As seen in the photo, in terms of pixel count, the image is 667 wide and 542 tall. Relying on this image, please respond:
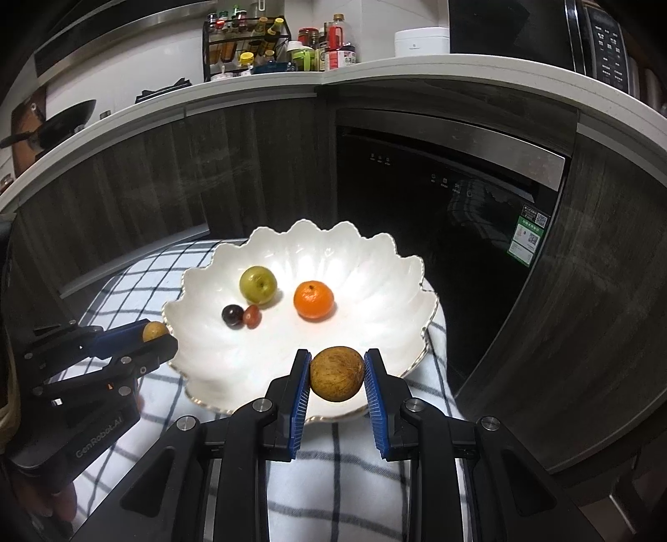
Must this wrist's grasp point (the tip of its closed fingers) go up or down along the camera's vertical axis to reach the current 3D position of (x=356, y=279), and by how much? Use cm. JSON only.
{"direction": "up", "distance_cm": 4.7}

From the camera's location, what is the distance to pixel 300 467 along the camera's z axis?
0.176 meters

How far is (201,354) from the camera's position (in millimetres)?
239

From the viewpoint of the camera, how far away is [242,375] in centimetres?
24.1

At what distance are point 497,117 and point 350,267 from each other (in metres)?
0.318

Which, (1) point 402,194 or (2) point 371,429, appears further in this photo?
(1) point 402,194

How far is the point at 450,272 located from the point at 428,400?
1.063 ft

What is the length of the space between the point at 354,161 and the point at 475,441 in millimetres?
678

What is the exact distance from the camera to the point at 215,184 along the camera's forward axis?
1.963 feet

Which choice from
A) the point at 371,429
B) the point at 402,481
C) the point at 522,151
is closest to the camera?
the point at 402,481

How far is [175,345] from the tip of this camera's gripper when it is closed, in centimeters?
11.7

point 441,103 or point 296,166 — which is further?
point 296,166

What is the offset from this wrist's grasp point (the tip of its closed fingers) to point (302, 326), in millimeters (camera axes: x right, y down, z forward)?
(-41, 9, 164)

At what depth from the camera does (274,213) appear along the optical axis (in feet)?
2.437

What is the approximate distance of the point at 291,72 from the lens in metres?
0.483

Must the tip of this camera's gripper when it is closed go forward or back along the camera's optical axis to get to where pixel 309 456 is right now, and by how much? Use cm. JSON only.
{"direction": "forward", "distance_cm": 5.5}

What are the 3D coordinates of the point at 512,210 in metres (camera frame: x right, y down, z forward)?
(0.260, -0.114, 0.303)

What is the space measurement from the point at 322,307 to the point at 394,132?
1.327 feet

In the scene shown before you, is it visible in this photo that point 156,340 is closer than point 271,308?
Yes

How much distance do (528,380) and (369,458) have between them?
1.184ft

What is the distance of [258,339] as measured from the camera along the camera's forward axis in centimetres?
28.0

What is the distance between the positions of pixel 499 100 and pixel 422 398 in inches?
15.76

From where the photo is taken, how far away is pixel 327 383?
103 millimetres

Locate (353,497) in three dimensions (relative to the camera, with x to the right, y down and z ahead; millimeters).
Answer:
(13, 165, 153)

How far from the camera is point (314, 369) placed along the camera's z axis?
0.108m

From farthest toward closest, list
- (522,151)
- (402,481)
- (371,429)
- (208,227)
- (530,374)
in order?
(208,227) → (530,374) → (522,151) → (371,429) → (402,481)

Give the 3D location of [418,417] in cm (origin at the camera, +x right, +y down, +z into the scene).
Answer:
(2.5, 4.0, 6.9)
